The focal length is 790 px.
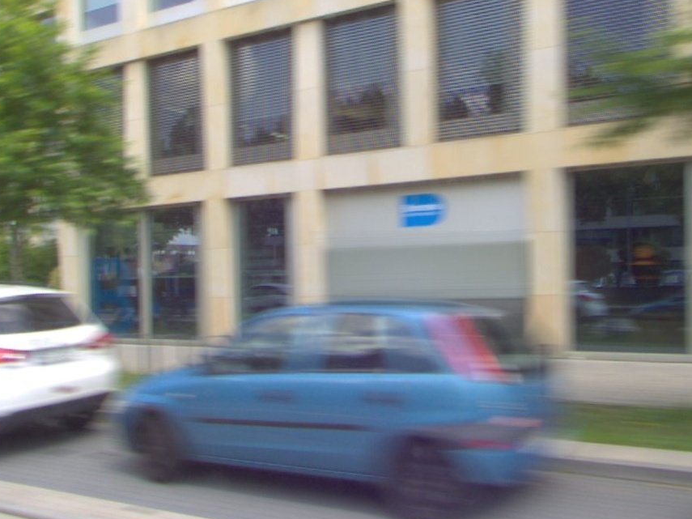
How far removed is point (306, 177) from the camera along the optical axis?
1818 cm

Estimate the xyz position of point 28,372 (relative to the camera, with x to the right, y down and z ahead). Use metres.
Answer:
(-3.00, 1.03, 7.50)

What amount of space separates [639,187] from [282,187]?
4889 centimetres

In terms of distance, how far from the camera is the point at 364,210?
1774cm

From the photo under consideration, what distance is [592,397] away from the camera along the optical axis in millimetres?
10646

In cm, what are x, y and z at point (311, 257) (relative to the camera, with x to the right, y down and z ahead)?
(-79, -5, 1813)

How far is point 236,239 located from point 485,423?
15.3m

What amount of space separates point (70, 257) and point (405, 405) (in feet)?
63.4

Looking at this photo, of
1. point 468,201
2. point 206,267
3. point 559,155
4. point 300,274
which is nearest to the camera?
point 559,155

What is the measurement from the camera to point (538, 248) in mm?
15291

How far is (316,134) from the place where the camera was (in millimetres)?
18084

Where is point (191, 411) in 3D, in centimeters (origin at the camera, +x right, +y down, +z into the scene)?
(-120, 113, 612)

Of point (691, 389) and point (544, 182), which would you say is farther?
point (544, 182)

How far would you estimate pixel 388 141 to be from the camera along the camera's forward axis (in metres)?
17.4

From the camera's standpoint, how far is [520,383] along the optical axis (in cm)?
506

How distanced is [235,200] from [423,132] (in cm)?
540

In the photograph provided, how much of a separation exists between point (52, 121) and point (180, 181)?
704 centimetres

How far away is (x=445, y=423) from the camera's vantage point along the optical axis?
194 inches

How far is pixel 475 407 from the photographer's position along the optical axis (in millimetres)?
4889

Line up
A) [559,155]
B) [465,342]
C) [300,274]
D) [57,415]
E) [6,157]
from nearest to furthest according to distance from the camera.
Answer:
[465,342], [57,415], [6,157], [559,155], [300,274]

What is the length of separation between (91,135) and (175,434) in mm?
8867

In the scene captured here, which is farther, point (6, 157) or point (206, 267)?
point (206, 267)

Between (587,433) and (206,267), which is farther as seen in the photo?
(206,267)
